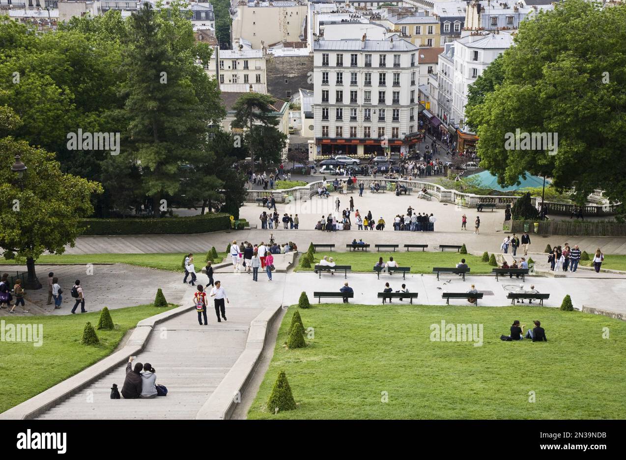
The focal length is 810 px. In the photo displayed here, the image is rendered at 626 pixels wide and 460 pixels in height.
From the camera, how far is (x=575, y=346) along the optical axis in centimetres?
2826

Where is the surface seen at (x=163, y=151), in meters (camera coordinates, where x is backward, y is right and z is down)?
(-54.41, -9.99, -5.23)

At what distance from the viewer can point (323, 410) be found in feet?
68.8

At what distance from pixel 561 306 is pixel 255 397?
57.7 feet

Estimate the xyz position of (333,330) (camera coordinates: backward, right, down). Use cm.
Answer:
(-3024, 76, 375)

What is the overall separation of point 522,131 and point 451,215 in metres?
12.9

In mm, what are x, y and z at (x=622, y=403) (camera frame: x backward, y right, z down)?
(-22007, 8366, 4691)

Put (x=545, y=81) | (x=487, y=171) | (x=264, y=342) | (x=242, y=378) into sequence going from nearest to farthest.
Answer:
(x=242, y=378), (x=264, y=342), (x=545, y=81), (x=487, y=171)

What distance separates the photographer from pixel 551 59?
5573cm

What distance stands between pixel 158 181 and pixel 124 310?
67.0 feet

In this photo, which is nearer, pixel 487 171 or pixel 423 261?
pixel 423 261

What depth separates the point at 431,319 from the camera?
32.5 m

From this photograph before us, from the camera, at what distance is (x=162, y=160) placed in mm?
54881

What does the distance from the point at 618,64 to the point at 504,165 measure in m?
10.3

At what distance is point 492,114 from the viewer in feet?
189

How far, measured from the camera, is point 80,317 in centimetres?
3377

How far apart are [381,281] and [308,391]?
18.0 meters

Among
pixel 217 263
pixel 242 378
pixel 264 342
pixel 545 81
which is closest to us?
pixel 242 378

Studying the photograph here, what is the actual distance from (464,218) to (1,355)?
129 feet

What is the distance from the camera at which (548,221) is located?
55.9 metres

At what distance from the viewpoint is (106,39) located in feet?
237
